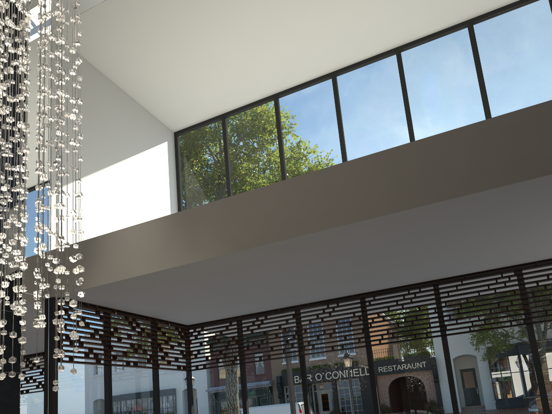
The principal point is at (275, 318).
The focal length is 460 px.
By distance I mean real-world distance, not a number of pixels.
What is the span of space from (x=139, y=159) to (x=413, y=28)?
12.8 ft

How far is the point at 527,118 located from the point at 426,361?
2897 mm

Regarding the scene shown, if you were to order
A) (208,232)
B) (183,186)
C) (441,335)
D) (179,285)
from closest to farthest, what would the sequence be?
1. (208,232)
2. (179,285)
3. (441,335)
4. (183,186)

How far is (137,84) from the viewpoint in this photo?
625cm

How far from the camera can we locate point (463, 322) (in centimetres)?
514

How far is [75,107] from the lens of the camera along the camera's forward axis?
3516 mm

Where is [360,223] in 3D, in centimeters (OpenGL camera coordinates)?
(63, 71, -347)

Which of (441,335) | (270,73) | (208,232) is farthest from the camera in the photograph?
(270,73)

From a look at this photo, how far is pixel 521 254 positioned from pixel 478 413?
173 centimetres

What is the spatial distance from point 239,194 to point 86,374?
2.58 metres

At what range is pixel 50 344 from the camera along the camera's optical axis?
4568 mm

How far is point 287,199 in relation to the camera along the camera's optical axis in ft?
12.2

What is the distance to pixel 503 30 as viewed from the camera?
5491 millimetres

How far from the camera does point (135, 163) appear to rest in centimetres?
631

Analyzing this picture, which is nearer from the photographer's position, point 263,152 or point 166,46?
point 166,46

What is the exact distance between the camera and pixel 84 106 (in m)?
5.59

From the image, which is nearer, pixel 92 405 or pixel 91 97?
pixel 92 405

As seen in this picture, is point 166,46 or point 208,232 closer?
point 208,232

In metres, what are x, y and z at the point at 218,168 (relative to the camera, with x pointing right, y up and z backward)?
(-0.86, 2.23, -6.92)

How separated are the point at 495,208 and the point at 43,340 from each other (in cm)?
416

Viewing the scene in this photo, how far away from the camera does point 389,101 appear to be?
19.5ft

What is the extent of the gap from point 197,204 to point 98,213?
181 cm

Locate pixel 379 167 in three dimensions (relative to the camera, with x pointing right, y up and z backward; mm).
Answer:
(761, 1112, -3429)
